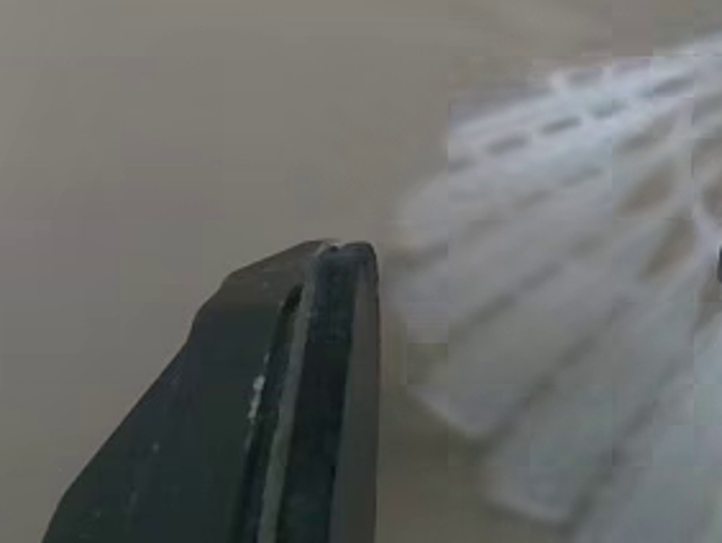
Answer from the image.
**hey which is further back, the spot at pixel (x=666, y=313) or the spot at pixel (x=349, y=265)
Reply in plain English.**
Of the spot at pixel (x=666, y=313) and the spot at pixel (x=349, y=265), the camera is farther from the spot at pixel (x=666, y=313).

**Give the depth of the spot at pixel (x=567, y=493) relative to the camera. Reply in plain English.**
The camera depth at the spot at pixel (x=567, y=493) is 4.3 inches.

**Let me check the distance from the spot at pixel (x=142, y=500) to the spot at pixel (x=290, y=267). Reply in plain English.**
The vector from the spot at pixel (x=142, y=500) to the spot at pixel (x=290, y=267) has a length of 1.0 inches.

